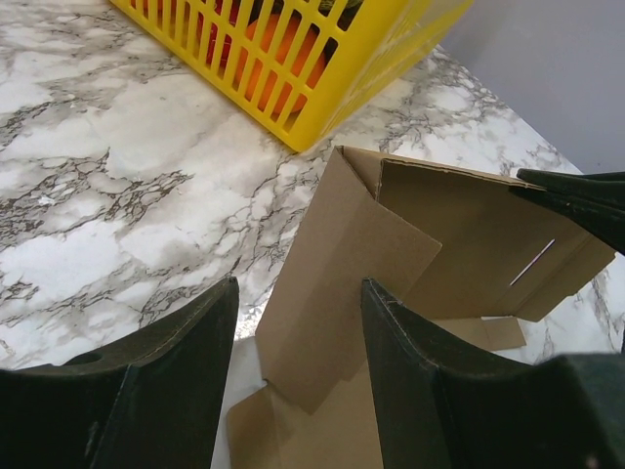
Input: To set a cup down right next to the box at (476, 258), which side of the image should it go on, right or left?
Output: Right.
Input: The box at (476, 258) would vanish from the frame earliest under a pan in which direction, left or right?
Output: Left.
